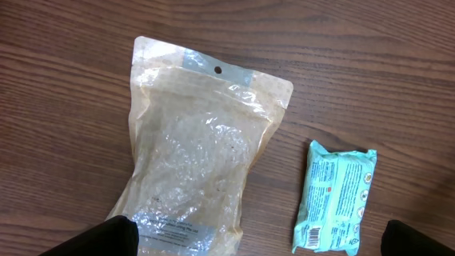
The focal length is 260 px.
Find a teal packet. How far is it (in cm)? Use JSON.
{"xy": [340, 170], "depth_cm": 27.5}
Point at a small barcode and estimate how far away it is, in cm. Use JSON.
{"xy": [313, 236], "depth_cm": 28.8}
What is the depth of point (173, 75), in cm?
25.0
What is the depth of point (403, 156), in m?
0.31
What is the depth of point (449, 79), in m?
0.31
